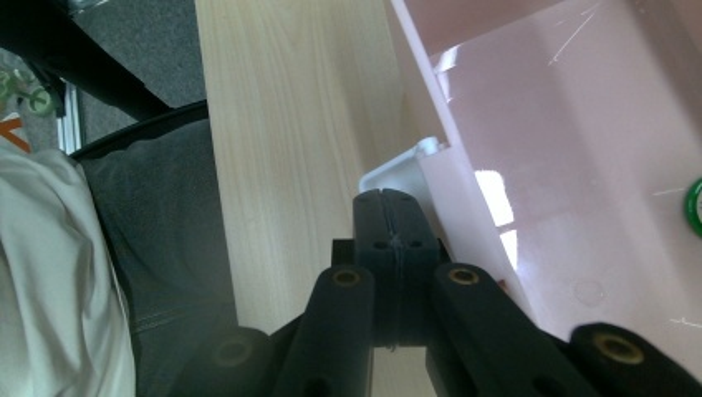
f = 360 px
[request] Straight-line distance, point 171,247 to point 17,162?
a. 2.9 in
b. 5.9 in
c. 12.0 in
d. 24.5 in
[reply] b. 5.9 in
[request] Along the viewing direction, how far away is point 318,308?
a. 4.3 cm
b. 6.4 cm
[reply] b. 6.4 cm
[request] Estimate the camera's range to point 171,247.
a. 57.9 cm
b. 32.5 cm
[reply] b. 32.5 cm
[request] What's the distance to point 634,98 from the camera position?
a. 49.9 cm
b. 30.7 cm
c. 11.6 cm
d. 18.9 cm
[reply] d. 18.9 cm
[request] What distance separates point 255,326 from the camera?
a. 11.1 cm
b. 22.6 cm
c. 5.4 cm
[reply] b. 22.6 cm
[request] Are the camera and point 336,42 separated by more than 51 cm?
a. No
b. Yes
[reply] a. No
